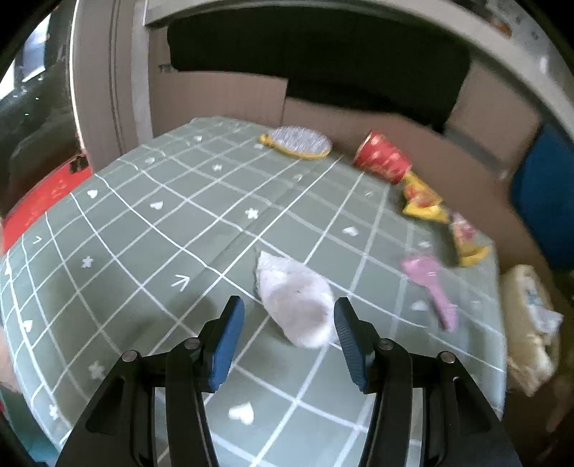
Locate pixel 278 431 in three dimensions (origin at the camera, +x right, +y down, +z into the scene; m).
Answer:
(-0.005, 0.114, 0.098)

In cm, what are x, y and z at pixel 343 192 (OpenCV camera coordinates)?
(7.3, -6.6, 27.9)

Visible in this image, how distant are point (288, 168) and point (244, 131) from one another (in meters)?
0.147

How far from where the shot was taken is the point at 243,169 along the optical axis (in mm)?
274

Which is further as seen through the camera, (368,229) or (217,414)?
(368,229)

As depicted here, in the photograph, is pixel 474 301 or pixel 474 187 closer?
pixel 474 301

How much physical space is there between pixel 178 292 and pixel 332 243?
144 mm

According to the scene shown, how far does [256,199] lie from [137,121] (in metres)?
0.628

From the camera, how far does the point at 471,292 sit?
20.2 cm

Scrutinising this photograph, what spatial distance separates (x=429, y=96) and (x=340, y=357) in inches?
14.07

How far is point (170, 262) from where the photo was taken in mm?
164

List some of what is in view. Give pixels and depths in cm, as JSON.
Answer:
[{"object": "green checked table", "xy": [151, 230], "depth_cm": 18.1}, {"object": "white crumpled tissue", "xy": [298, 305], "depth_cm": 15.6}]

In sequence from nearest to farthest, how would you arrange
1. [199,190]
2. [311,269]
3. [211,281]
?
[211,281] → [311,269] → [199,190]

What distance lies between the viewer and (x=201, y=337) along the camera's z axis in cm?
8.0

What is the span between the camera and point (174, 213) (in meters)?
0.201

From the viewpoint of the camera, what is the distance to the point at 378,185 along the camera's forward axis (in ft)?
1.036

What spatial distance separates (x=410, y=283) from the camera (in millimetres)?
195

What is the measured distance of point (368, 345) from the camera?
7.5 centimetres
